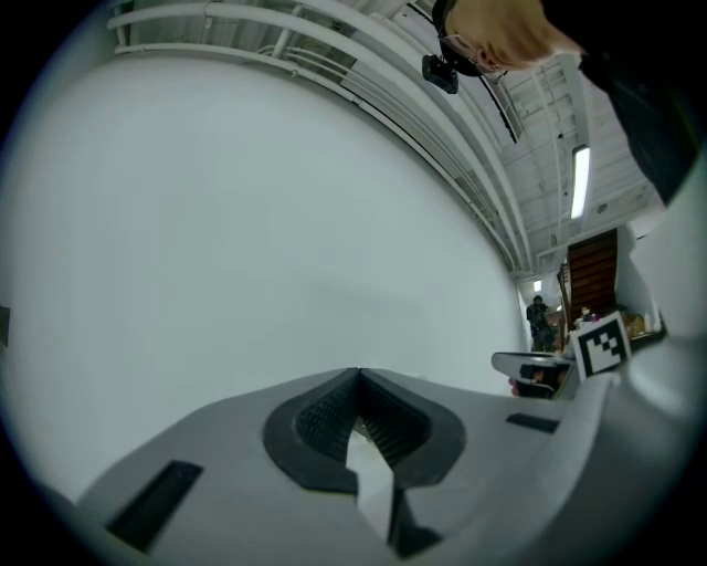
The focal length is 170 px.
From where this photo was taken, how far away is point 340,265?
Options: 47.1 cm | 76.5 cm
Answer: 47.1 cm
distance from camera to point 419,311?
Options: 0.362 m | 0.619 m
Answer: 0.619 m
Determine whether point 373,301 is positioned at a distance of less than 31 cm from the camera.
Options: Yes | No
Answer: No
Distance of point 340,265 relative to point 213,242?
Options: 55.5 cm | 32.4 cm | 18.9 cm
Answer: 32.4 cm
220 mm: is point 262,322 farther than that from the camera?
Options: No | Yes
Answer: Yes
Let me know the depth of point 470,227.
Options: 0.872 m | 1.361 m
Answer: 1.361 m
